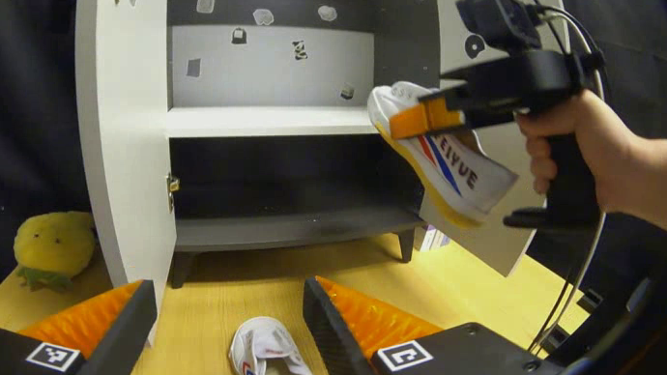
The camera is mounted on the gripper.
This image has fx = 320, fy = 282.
[request] I need to know: is pixel [297, 334] over 900 millimetres from the camera? Reply YES or NO.
[reply] NO
[request] Could you figure out which of pixel [141, 152] and pixel [244, 194] is farther away?
[reply] Looking at pixel [141, 152] and pixel [244, 194], the one further back is pixel [244, 194].
[request] how far apart pixel [341, 91] and pixel [326, 247]
[reply] Between pixel [341, 91] and pixel [326, 247], the distance is 418 millimetres.
